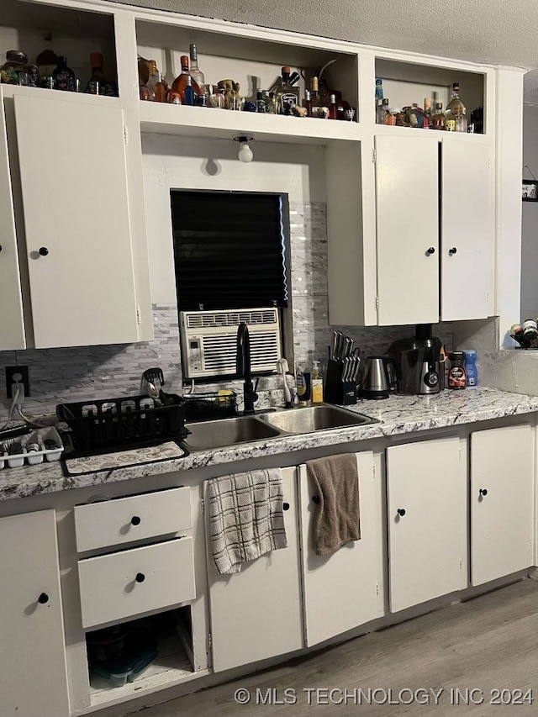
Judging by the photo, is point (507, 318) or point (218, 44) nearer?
point (218, 44)

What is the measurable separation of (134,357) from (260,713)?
1.48 meters

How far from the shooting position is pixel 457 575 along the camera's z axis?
7.91 feet

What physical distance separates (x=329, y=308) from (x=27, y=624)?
1.90 metres

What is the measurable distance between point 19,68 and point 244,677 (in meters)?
2.48

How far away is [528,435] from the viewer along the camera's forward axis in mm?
2543

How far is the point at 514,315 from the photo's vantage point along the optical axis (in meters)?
2.85

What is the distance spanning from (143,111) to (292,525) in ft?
5.59

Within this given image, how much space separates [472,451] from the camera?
2.40 m

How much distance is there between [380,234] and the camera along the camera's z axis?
2469 mm

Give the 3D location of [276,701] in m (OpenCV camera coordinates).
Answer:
(0.03, 1.27, 1.95)

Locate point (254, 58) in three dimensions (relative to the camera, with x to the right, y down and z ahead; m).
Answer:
(-0.07, -1.40, 2.47)

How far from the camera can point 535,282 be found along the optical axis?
10.9 ft

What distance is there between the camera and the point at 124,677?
6.14ft

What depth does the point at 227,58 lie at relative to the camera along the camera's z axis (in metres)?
2.44

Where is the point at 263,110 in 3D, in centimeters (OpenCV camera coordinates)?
(-2, -108, 230)

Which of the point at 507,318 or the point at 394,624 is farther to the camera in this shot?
the point at 507,318

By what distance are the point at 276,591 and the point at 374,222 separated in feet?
5.43

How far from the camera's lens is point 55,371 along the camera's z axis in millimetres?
2238

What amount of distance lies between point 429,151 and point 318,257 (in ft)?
2.38

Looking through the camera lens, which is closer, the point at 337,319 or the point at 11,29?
the point at 11,29
